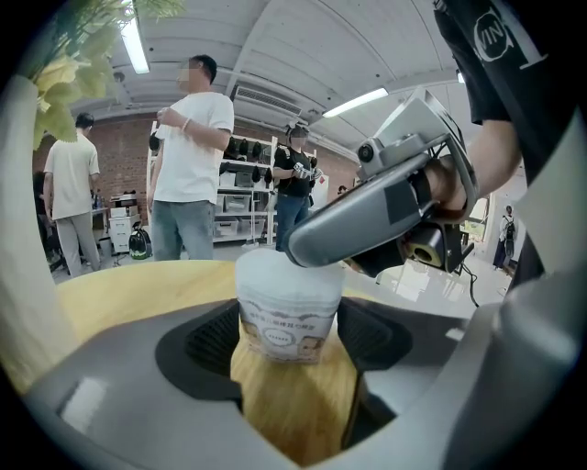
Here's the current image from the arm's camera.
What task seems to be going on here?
Gripping a small tub with hand-held grippers.

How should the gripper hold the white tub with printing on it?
Gently, by its sides, keeping it upright.

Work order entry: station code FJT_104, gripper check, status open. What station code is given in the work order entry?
The station code is FJT_104.

Taking the point at 241,171 as the reference, how far behind it is the point at 317,143 in depth (centimeters)? Return JSON.
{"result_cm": 111}

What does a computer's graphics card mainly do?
It renders images for the display.

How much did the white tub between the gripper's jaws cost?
Can't tell from the photo.

Which sits in front relative to the camera, the white shirt at 188,156 or the point at 229,160? Return JSON.
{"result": "white shirt at 188,156"}

